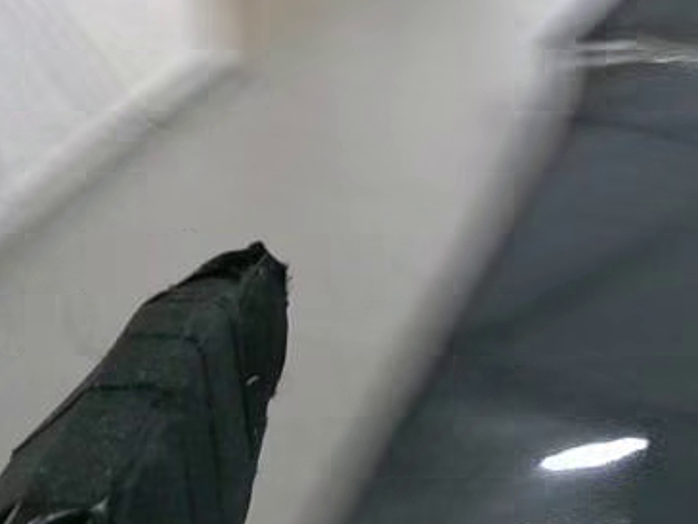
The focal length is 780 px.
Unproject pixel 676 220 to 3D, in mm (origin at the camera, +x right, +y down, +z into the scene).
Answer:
(143, -17, 323)

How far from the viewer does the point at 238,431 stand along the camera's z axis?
88 mm

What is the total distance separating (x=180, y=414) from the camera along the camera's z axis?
0.07 meters

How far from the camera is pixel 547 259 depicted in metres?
0.31

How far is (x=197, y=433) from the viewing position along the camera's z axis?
77 millimetres

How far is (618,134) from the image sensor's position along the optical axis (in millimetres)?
392

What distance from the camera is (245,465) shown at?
9.1cm

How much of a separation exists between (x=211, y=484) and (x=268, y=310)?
0.082 ft

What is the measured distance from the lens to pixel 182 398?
0.243 ft

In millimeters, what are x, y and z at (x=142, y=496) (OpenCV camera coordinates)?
(-16, 19, 67)

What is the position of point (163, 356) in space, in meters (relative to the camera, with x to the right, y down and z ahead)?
(-0.017, 0.009, 0.078)

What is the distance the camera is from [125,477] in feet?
0.22

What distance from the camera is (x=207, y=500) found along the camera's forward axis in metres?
0.08
